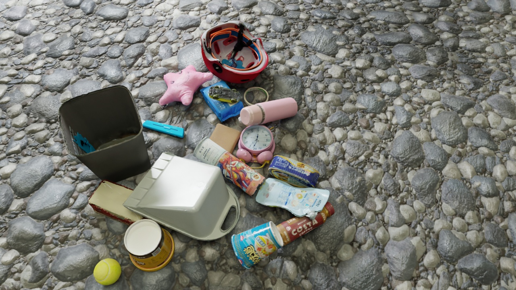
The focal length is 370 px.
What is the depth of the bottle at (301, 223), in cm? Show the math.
Endpoints: (281, 235), (333, 206)
True size ≈ 16.5 cm
Size in pixels = √((333 − 281)² + (235 − 206)²) = 60 px
Distance = focal length × true size / size in pixels = 370 × 16.5 / 60 = 101.8 cm
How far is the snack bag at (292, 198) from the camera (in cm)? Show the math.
Endpoints: (257, 190), (324, 205)
True size ≈ 19.4 cm
Size in pixels = √((324 − 257)² + (205 − 190)²) = 69 px
Distance = focal length × true size / size in pixels = 370 × 19.4 / 69 = 104.0 cm
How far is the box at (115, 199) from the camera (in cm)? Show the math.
Endpoints: (90, 197), (143, 217)
True size ≈ 15.8 cm
Size in pixels = √((143 − 90)² + (217 − 197)²) = 57 px
Distance = focal length × true size / size in pixels = 370 × 15.8 / 57 = 102.6 cm
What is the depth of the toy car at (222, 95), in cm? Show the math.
Endpoints: (208, 91), (240, 97)
True size ≈ 10.5 cm
Size in pixels = √((240 − 208)² + (97 − 91)²) = 33 px
Distance = focal length × true size / size in pixels = 370 × 10.5 / 33 = 117.7 cm
